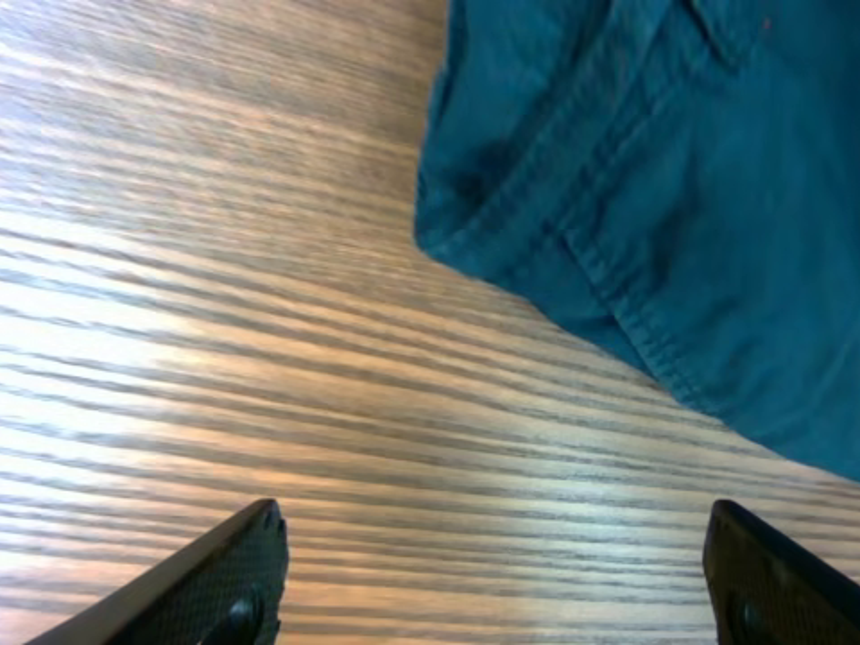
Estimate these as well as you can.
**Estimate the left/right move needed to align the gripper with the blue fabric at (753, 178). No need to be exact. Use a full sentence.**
The left/right gap between the gripper fingers and the blue fabric measures 64 millimetres to the right.

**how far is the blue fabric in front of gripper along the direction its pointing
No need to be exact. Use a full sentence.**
Depth-wise, along the approach, the blue fabric lies in front of the fingers by 75 millimetres.

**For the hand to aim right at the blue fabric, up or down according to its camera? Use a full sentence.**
From the wrist cam's viewpoint, getting the tool on the blue fabric means going up.

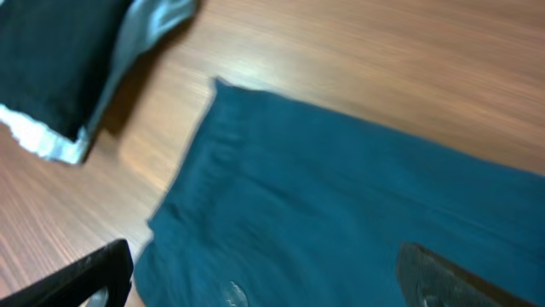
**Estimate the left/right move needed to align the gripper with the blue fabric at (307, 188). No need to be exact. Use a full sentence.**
The left/right gap between the gripper fingers and the blue fabric measures 31 millimetres to the right.

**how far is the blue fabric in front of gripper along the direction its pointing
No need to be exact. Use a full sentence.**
Depth-wise, along the approach, the blue fabric lies in front of the fingers by 129 millimetres.

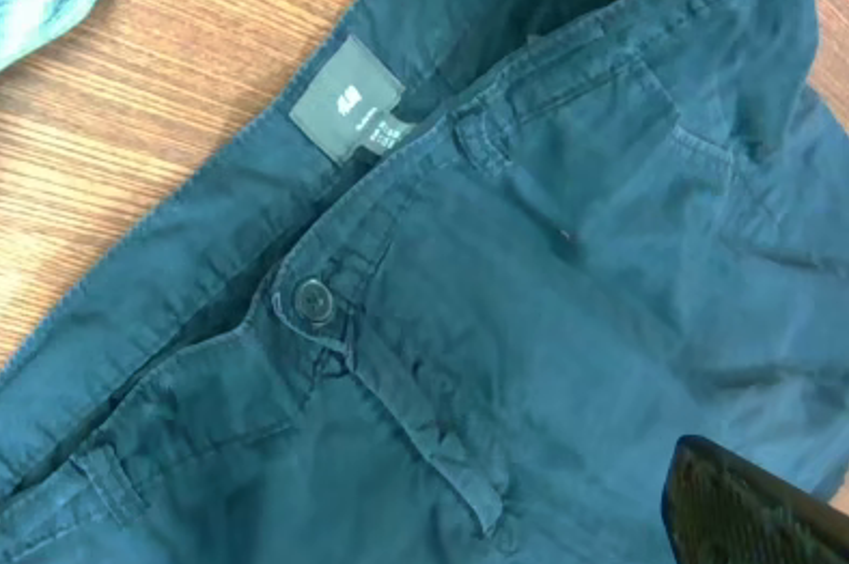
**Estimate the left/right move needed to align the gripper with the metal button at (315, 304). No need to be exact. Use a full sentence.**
The left/right gap between the gripper fingers and the metal button at (315, 304) measures 6 millimetres to the left.

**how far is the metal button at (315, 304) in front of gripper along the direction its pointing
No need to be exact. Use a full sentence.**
Depth-wise, along the approach, the metal button at (315, 304) lies in front of the fingers by 135 millimetres.

